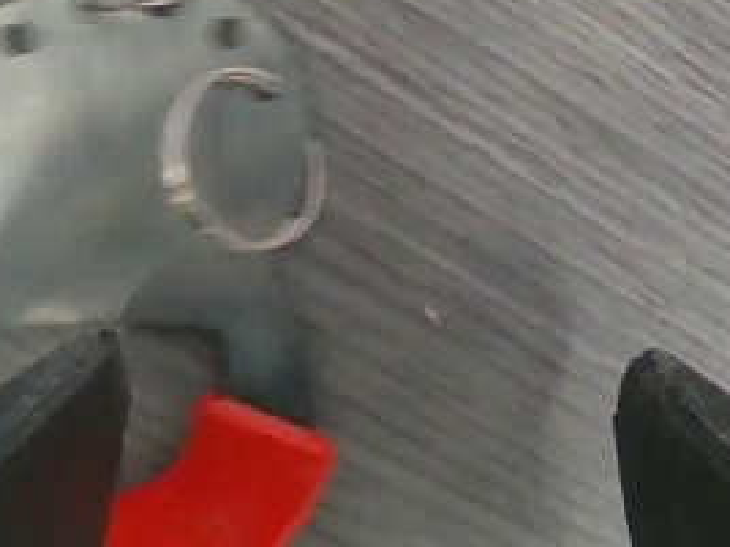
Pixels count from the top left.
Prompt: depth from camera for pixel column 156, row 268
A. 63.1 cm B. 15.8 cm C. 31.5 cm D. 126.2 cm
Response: B. 15.8 cm

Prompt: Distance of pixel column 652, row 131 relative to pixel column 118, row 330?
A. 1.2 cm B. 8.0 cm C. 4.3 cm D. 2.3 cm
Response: B. 8.0 cm

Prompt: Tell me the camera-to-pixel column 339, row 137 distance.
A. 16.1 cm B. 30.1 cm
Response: A. 16.1 cm

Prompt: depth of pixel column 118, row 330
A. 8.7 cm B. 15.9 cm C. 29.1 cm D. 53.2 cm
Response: B. 15.9 cm

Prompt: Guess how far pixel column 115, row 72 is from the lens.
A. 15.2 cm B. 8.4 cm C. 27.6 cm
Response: A. 15.2 cm

